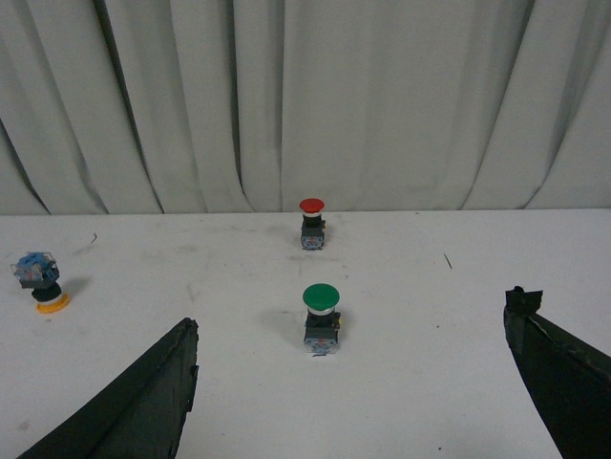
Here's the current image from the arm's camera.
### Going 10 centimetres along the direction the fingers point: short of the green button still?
Yes.

